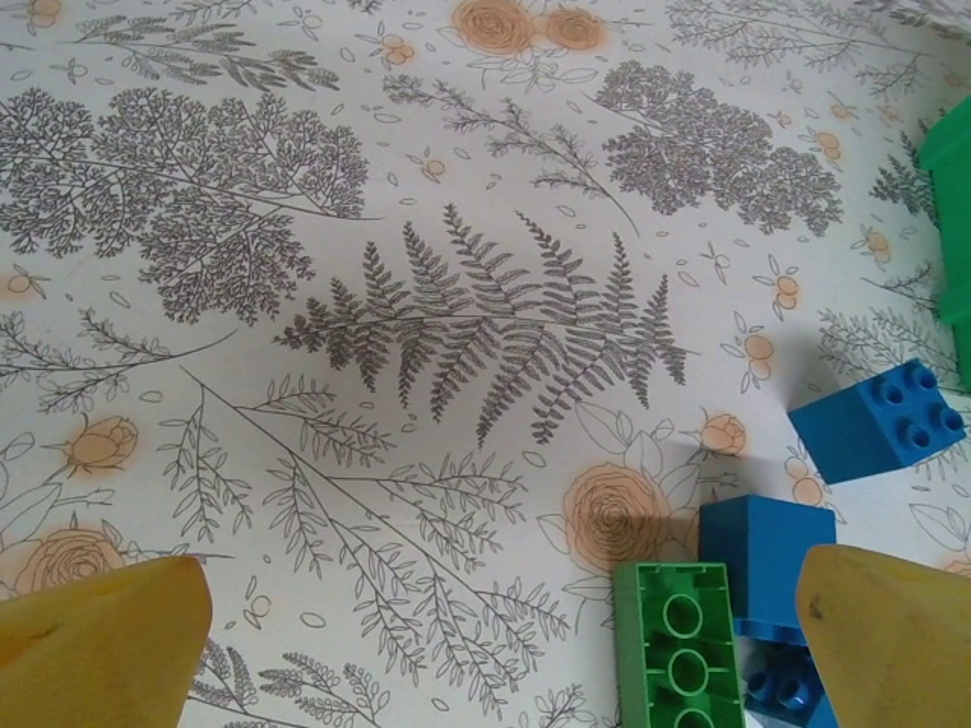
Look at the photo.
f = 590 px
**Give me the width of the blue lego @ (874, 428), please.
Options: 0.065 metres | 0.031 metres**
0.031 metres

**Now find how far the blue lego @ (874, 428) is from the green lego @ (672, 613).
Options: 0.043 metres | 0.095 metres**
0.095 metres

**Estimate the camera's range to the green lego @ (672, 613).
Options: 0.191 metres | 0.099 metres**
0.191 metres

